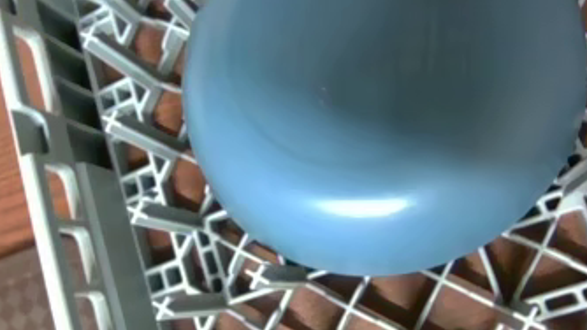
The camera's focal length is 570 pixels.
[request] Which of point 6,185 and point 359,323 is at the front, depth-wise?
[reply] Point 359,323
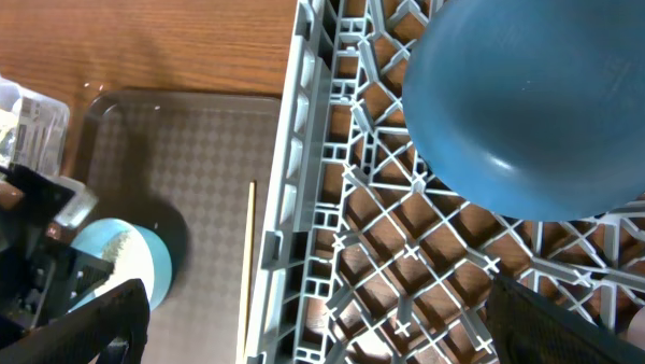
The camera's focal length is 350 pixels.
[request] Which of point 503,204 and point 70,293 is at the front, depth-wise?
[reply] Point 503,204
